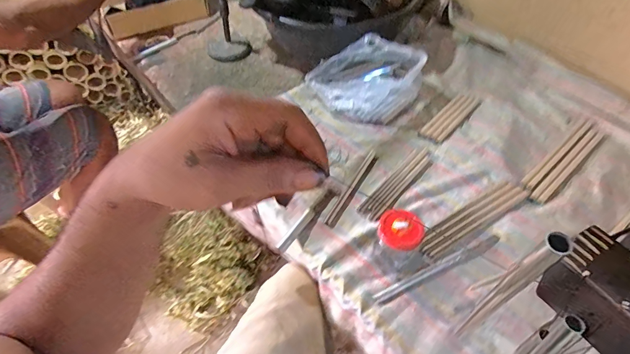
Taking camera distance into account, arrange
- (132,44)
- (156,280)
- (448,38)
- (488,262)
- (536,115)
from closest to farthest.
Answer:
1. (488,262)
2. (536,115)
3. (448,38)
4. (132,44)
5. (156,280)

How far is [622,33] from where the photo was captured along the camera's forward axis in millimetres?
748

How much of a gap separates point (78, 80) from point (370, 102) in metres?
1.205

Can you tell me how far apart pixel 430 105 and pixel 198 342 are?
870 millimetres

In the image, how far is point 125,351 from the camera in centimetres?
100.3

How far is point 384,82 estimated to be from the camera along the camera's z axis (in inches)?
30.09

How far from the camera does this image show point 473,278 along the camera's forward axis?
0.579m

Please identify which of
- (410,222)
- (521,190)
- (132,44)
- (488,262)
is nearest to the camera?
(410,222)

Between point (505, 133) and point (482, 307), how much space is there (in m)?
0.374

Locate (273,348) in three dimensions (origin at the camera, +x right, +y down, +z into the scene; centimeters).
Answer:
(-6.2, 25.3, 55.1)

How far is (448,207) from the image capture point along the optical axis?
66.5 cm

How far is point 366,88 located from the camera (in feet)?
2.534

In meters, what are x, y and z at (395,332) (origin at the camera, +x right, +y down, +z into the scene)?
(0.116, 0.223, 0.536)

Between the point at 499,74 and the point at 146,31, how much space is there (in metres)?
0.937

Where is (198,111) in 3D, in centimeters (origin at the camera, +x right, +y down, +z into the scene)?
(-6.9, -3.9, 22.2)

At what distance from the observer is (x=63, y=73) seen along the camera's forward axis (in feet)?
4.496

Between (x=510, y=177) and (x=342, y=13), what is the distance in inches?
20.22

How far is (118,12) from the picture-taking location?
99.2 centimetres

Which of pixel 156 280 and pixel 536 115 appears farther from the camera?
pixel 156 280

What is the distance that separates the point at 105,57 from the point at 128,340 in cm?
93.3

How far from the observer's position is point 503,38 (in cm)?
87.8

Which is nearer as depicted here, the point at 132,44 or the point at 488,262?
the point at 488,262

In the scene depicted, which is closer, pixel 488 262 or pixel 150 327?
pixel 488 262
